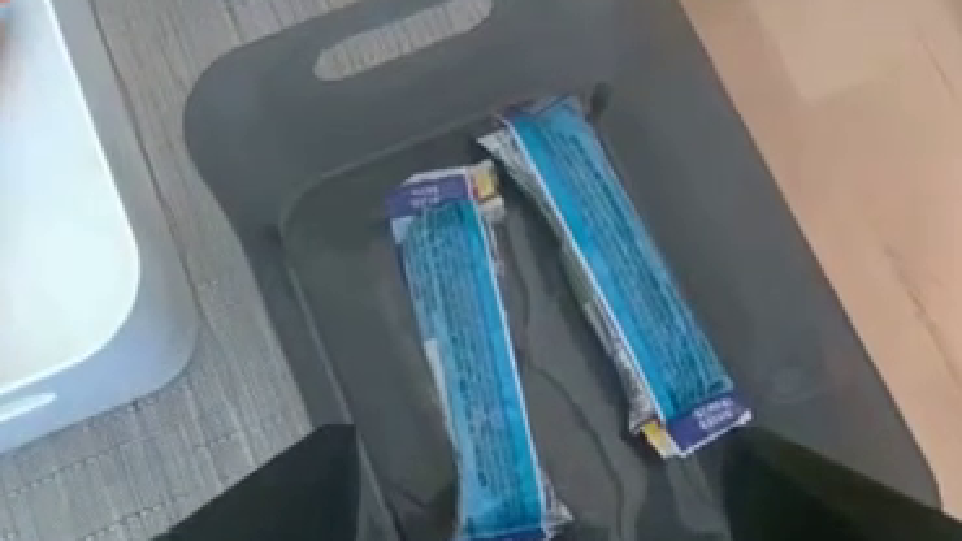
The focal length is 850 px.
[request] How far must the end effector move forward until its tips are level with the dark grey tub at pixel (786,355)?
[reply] 12.7cm
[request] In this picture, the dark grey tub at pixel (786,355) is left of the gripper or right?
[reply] right
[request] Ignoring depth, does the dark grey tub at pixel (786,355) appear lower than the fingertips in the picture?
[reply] no
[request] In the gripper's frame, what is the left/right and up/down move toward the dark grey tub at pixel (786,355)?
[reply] right: 8.6cm, then down: 3.7cm
